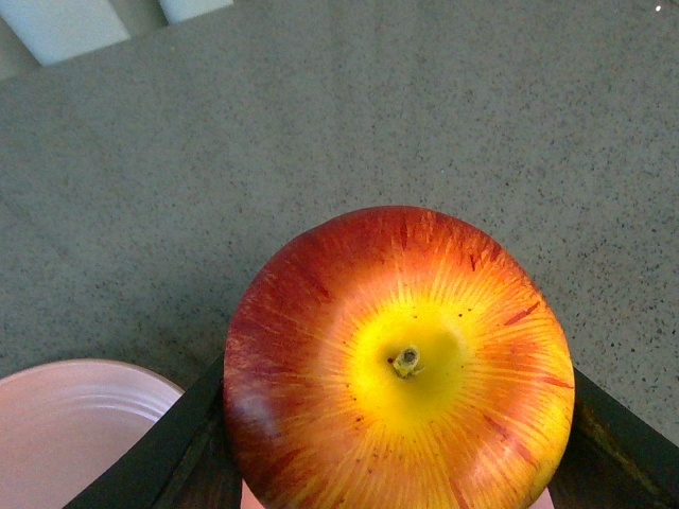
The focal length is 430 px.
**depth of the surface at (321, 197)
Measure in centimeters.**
about 30.8 centimeters

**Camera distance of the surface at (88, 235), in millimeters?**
about 304 millimeters

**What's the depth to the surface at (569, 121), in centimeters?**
about 32.5 centimeters

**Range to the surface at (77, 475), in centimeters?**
about 21.8 centimeters

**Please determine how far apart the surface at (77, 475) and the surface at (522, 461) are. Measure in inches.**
about 9.4 inches

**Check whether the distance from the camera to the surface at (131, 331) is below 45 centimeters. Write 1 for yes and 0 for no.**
1

